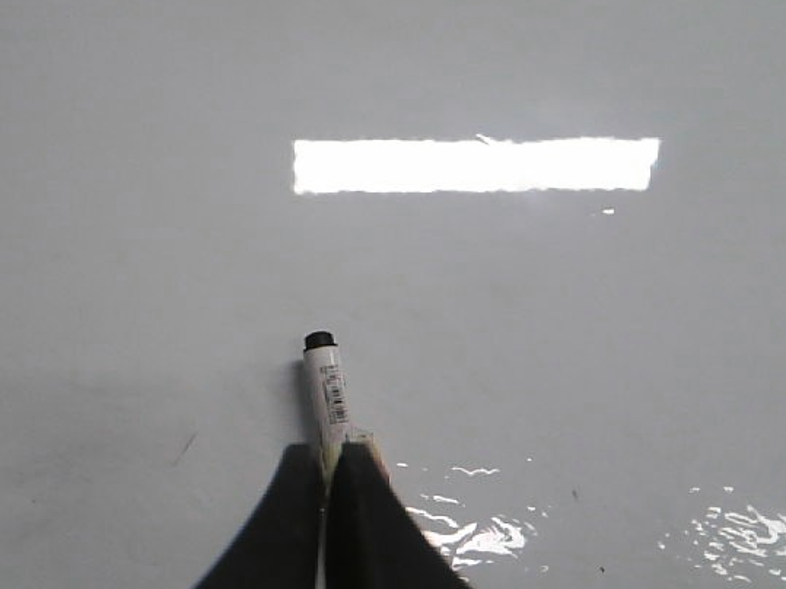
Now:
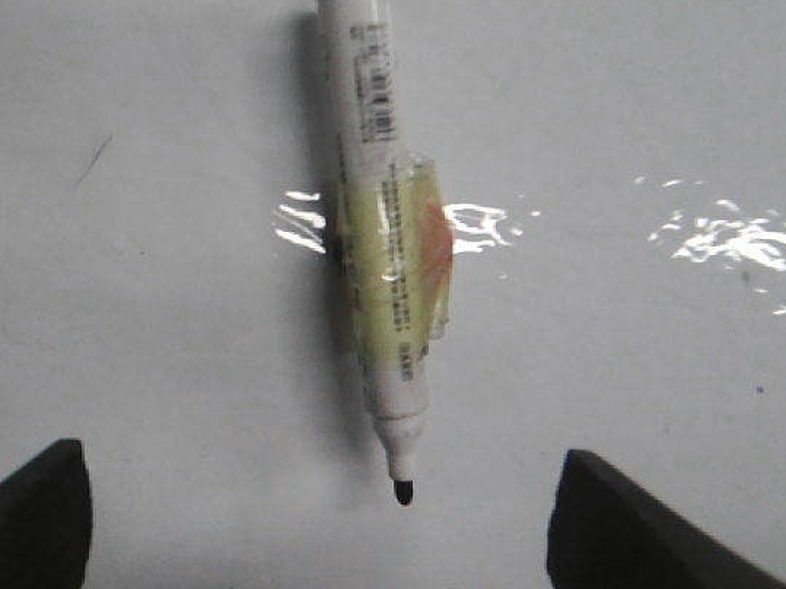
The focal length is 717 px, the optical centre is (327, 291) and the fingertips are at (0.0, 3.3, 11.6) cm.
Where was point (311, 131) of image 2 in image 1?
[304, 423]
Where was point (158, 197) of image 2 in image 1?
[220, 466]
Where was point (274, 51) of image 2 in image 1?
[283, 381]
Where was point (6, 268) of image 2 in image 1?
[134, 515]
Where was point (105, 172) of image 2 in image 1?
[192, 455]
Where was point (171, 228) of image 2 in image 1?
[227, 483]
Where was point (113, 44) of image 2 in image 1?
[198, 385]
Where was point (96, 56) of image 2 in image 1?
[189, 392]
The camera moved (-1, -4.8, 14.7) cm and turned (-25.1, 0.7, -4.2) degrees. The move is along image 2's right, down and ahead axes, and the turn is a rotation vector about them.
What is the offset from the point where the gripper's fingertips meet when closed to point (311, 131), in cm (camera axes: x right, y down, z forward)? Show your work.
Match in image 1: (304, 423)
Lens distortion: small, but the parallax is too slight for a reliable depth
Depth by eye ≈ 18.8 cm
Right of the camera = (x − centre x) × depth / focal length = (311 − 327) × 18.8 / 717 = -0.4 cm
Down from the camera = (y − centre y) × depth / focal length = (131 − 291) × 18.8 / 717 = -4.2 cm
Offset = (right, down, depth) − fingertips = (-0.4, -4.2, 18.8) − (0.0, 3.3, 11.6) = (-0.4, -7.5, 7.2) cm
Is that point where the fingertips would close? no
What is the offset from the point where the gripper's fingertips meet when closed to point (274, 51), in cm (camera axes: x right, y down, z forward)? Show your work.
Match in image 1: (283, 381)
Lens distortion: small
Without the rotation = (283, 381) rotated by (25.1, -0.7, 4.2) degrees = (277, 55)
Shift in y = 55 − 51 = 4 px, too small to triangulate
Depth by eye ≈ 18.3 cm
Right of the camera = (x − centre x) × depth / focal length = (274 − 327) × 18.3 / 717 = -1.4 cm
Down from the camera = (y − centre y) × depth / focal length = (51 − 291) × 18.3 / 717 = -6.1 cm
Offset = (right, down, depth) − fingertips = (-1.4, -6.1, 18.3) − (0.0, 3.3, 11.6) = (-1.4, -9.4, 6.7) cm
Is that point where the fingertips would close? no
